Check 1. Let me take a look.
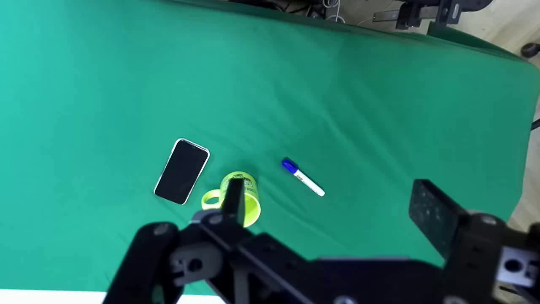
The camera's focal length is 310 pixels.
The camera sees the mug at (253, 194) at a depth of 63 cm.
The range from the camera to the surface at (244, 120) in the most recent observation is 65 cm.
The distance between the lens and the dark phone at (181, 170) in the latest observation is 68 cm.
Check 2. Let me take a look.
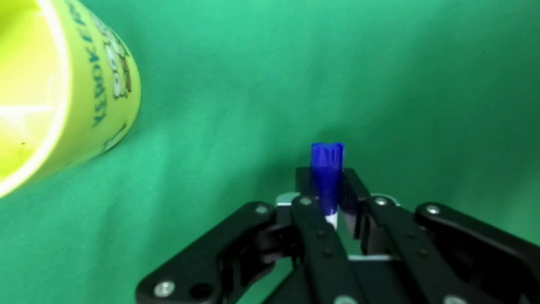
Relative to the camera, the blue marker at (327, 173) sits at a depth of 16 cm.
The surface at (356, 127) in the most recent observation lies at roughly 20 cm from the camera.
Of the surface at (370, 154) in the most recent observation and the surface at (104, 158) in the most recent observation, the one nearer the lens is the surface at (104, 158) in the most recent observation.
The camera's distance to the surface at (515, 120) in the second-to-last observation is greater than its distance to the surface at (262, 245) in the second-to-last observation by 63 cm.
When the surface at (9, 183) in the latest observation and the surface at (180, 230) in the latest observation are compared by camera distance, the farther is the surface at (180, 230) in the latest observation.
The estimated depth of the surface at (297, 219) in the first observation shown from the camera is 77 cm.
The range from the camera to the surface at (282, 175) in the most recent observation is 20 cm.
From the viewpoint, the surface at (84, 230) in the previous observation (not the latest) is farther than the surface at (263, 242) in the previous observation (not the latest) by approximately 62 cm.
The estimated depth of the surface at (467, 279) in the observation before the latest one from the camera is 8 cm.
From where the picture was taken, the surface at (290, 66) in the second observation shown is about 19 cm away.
